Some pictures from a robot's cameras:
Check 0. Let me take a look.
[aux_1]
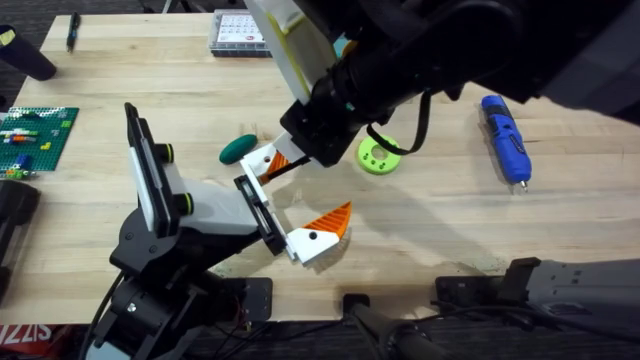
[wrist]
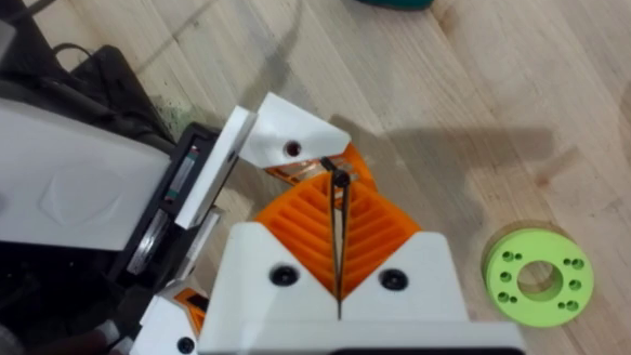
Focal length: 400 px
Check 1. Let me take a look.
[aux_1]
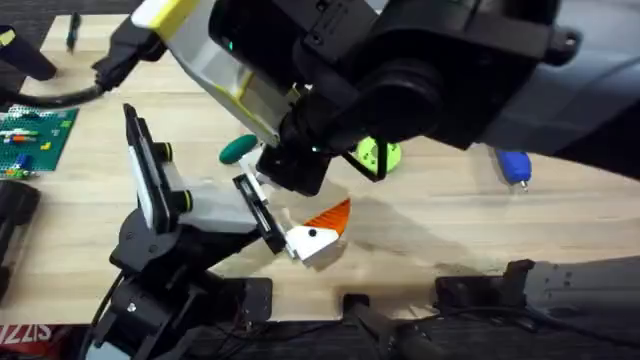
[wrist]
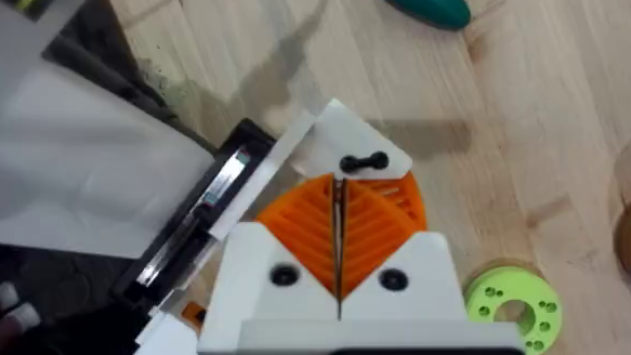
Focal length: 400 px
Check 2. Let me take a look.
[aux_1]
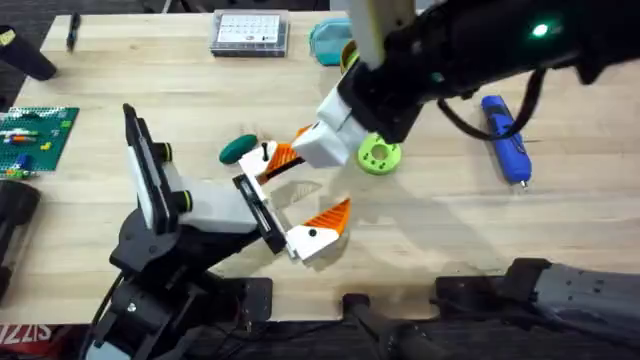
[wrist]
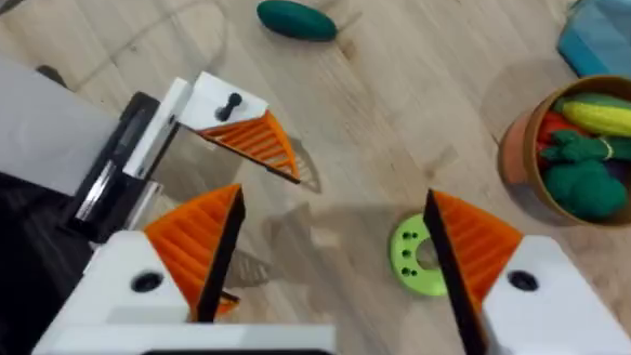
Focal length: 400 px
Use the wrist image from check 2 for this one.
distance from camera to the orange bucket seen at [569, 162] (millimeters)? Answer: Close to 362 mm.
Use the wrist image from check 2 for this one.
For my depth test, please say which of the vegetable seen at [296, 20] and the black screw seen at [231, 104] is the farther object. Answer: The vegetable is more distant.
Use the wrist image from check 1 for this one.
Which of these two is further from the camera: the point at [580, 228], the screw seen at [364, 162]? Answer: Looks like the point at [580, 228].
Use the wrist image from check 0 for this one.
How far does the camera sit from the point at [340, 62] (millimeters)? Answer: Its depth is about 382 mm.
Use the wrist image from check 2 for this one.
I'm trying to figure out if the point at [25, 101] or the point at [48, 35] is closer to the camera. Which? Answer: Closer: the point at [25, 101]
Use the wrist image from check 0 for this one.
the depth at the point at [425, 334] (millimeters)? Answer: 97 mm, roughly.
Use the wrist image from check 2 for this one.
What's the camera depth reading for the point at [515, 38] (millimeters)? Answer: Somewhere near 444 mm.
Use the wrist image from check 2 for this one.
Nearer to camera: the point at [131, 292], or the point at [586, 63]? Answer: The point at [131, 292] is nearer.
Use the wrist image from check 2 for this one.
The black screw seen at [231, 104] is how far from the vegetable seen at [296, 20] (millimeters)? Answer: Looks like 201 mm.
